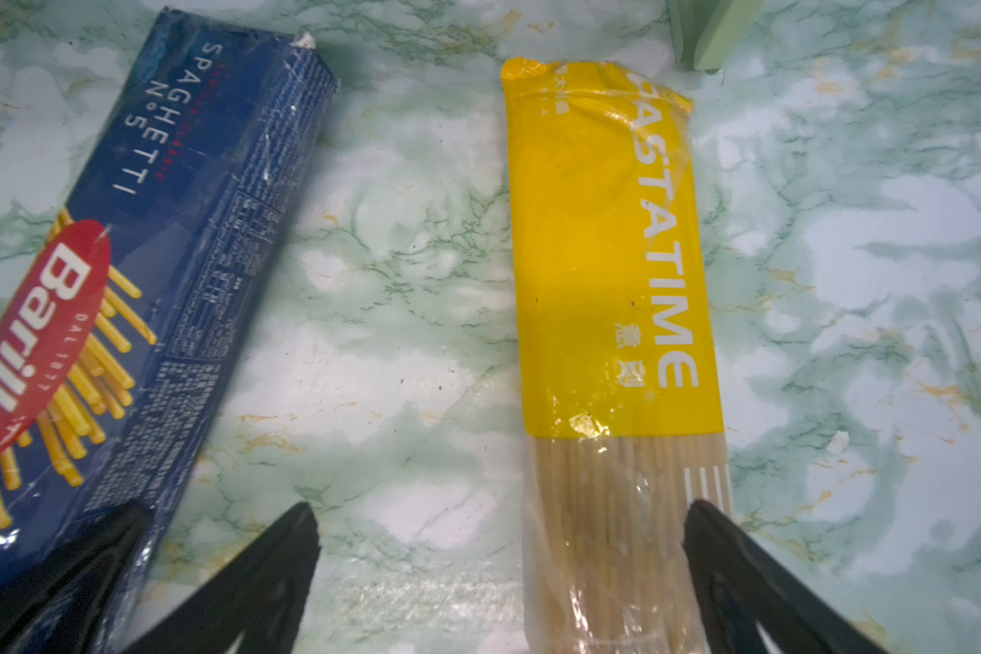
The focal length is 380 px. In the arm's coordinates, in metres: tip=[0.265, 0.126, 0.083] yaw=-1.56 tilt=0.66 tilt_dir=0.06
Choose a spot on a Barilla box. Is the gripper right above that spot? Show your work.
Barilla box: at (83, 415)
Spot straight below the gripper: (501, 462)
Gap right in the picture ≈ -0.144 m
Gap up in the picture ≈ 0.023 m
Picture right, in the arm's axes = (cos(yaw), sin(yaw)) = (cos(-1.56), sin(-1.56)) = (0.011, -1.000)
Picture up, in the arm's axes = (-sin(yaw), cos(yaw)) = (1.000, 0.011)
Move = gap right × picture right + gap up × picture up = -0.144 × (0.011, -1.000) + 0.023 × (1.000, 0.011) = (0.021, 0.144) m
Goal = tip + move = (0.265, 0.126) + (0.021, 0.144) = (0.286, 0.270) m
Length of the move = √(0.021² + 0.144²) = 0.146 m
Lined up (within 0.02 m)? 0.146 ≥ 0.02, so no
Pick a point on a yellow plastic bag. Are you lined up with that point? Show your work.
Yellow plastic bag: at (622, 405)
Spot straight below the gripper: (501, 462)
Gap right in the picture ≈ 0.043 m
Gap up in the picture ≈ 0.025 m
Picture right, in the arm's axes = (cos(yaw), sin(yaw)) = (cos(-1.56), sin(-1.56)) = (0.011, -1.000)
Picture up, in the arm's axes = (-sin(yaw), cos(yaw)) = (1.000, 0.011)
Move = gap right × picture right + gap up × picture up = 0.043 × (0.011, -1.000) + 0.025 × (1.000, 0.011) = (0.025, -0.043) m
Goal = tip + move = (0.265, 0.126) + (0.025, -0.043) = (0.290, 0.083) m
Length of the move = √(0.025² + (-0.043)²) = 0.050 m
Lined up (within 0.02 m)? 0.050 ≥ 0.02, so no
